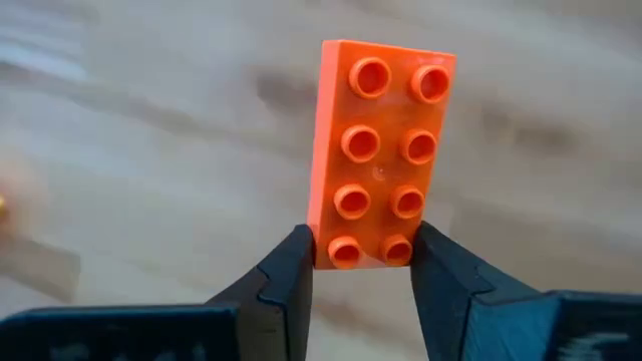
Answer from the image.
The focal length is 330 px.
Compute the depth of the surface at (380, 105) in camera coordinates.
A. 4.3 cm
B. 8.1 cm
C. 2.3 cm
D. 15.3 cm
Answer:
B
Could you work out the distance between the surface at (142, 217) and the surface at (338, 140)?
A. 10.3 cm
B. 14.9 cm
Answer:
B
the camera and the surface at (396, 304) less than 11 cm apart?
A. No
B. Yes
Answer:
A
